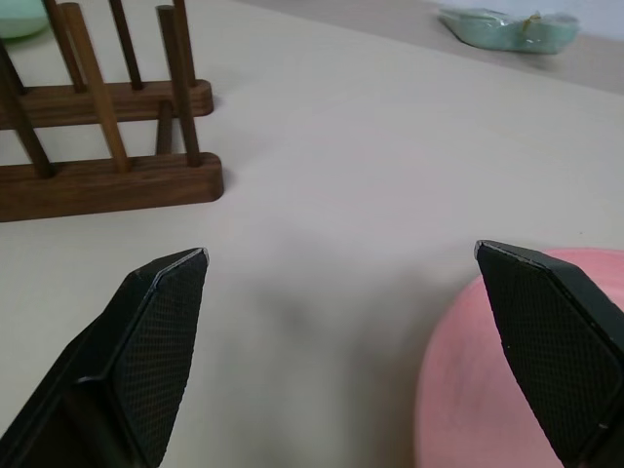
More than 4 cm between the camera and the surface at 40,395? Yes
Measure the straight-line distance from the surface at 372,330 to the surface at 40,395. Approximately 12.8 cm
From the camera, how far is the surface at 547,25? Approximately 39.3 cm
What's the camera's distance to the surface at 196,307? Approximately 9.2 cm
